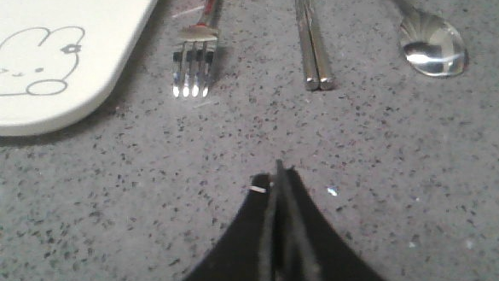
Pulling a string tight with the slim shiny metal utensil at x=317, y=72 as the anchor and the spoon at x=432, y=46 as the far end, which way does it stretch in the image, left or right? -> right
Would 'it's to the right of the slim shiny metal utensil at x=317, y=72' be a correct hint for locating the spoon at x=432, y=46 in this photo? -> yes
